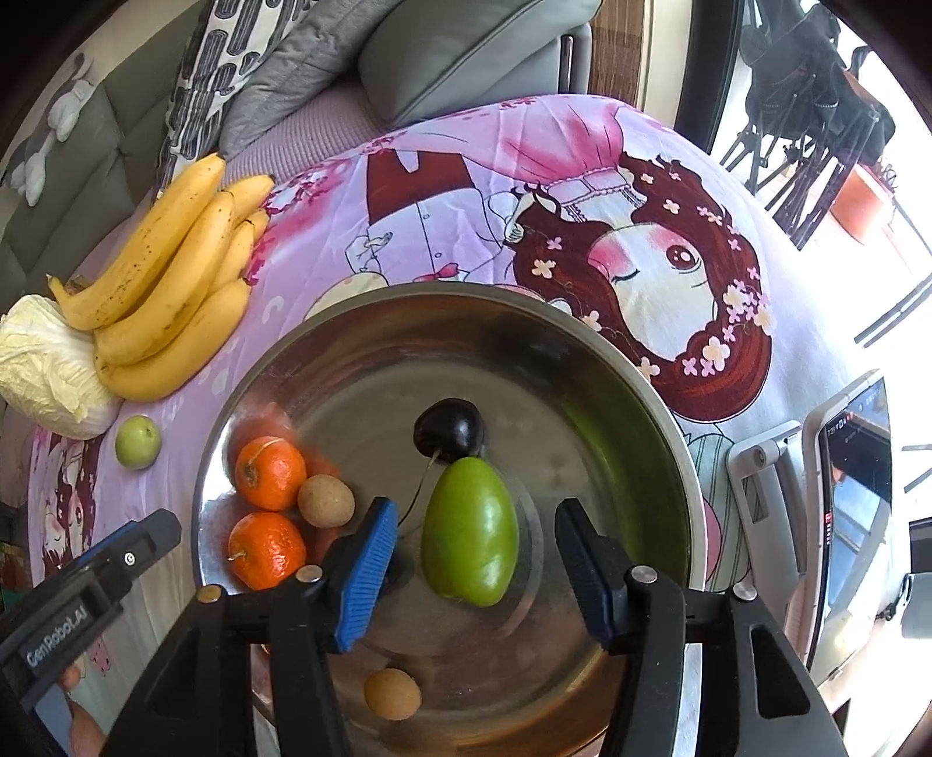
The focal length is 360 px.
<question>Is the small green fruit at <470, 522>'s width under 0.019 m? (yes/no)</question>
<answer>no</answer>
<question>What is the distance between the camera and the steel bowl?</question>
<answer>approx. 0.126 m</answer>
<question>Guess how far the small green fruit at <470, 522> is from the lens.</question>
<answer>approx. 0.127 m</answer>
